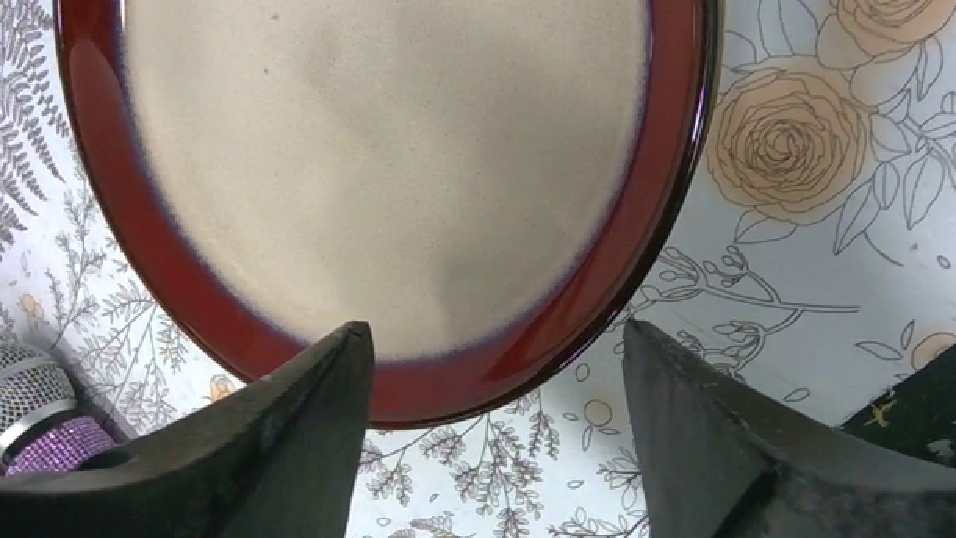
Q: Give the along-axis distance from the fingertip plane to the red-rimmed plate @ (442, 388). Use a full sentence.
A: Looking down the gripper's axis, the fingertips are behind the red-rimmed plate by 0.8 cm.
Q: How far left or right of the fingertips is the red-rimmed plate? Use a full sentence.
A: The lateral move that lines the hand up with the red-rimmed plate is 1.5 cm left.
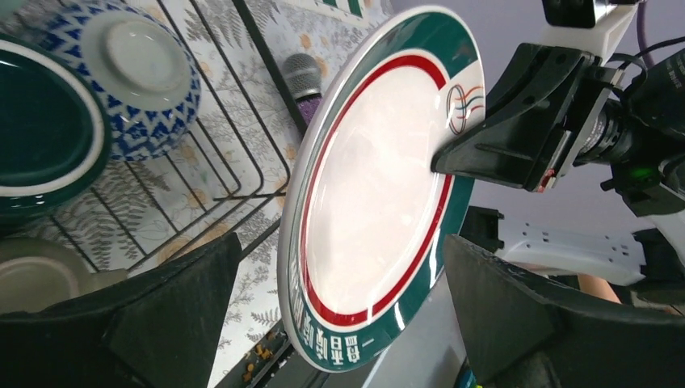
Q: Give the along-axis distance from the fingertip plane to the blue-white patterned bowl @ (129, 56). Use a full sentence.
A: Looking down the gripper's axis, the fingertips are behind the blue-white patterned bowl @ (129, 56) by 13.0 cm.
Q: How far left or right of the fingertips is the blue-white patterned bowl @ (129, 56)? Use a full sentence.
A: The lateral move that lines the hand up with the blue-white patterned bowl @ (129, 56) is 13.6 cm left.
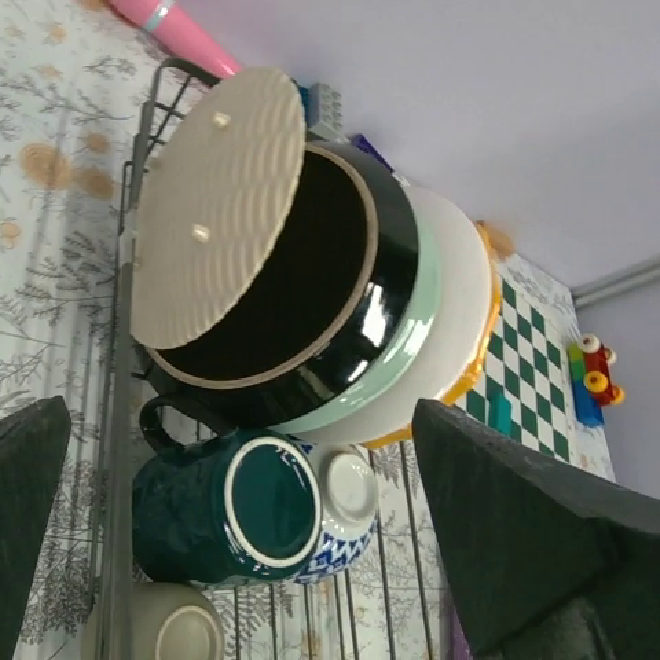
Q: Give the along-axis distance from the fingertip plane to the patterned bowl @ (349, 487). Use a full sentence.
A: Looking down the gripper's axis, the fingertips are behind the patterned bowl by 10.0 cm.
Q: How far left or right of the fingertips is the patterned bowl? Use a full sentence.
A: The lateral move that lines the hand up with the patterned bowl is 7.4 cm right.
